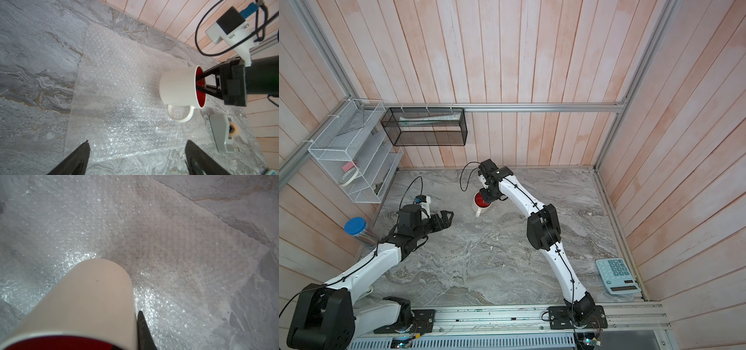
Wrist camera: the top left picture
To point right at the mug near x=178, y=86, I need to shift 0.084 m to the right and 0.002 m up.
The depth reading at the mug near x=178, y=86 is 0.202 m.
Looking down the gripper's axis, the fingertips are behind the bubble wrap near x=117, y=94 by 0.141 m.
